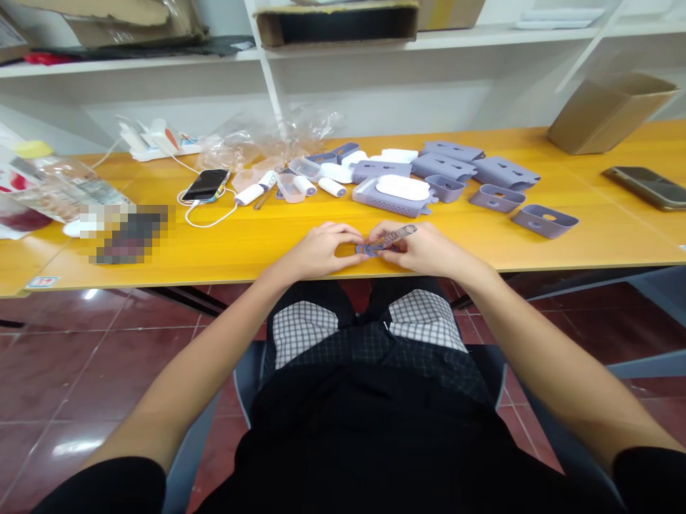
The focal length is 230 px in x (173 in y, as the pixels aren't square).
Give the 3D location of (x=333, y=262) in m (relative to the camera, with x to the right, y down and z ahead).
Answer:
(-0.013, 0.011, 0.317)

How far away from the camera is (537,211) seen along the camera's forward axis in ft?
1.351

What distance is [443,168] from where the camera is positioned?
47.7cm

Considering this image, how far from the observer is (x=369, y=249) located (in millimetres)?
374

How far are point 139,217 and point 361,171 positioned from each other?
1.446ft

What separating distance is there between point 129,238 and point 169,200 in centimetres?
15.5

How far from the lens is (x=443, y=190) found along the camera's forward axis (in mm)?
446

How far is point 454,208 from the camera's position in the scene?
1.440 feet

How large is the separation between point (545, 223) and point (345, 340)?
0.423 m

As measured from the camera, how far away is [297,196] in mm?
453

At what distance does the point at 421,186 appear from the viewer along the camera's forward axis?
0.397 metres

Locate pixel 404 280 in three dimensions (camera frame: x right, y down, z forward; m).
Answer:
(0.163, 0.085, 0.630)

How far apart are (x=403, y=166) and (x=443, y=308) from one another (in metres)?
0.402

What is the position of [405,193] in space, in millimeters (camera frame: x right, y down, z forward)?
(107, -147, 401)

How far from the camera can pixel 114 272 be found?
356 mm

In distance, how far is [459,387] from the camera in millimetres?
352

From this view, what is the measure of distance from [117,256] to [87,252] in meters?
0.038

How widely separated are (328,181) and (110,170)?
23.50 inches
